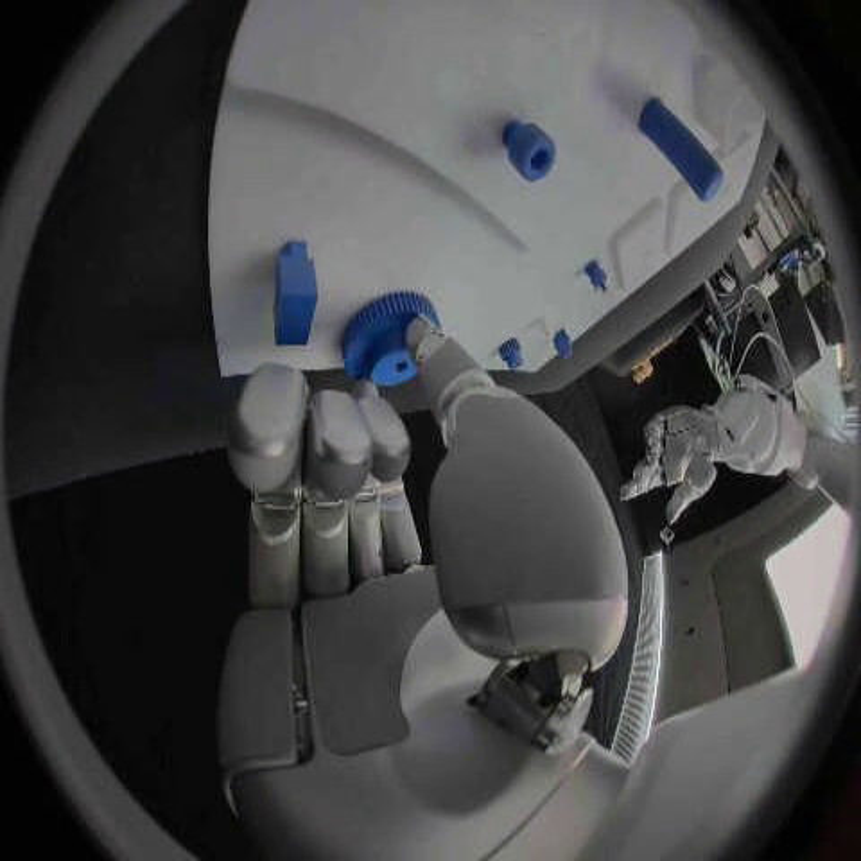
Check the length of the blue block at (295, 269). [centimetres] Answer: 3.1 cm
From the camera's point of view, is the blue gear at (375, 339) or the blue block at (295, 269) farther away? Answer: the blue gear
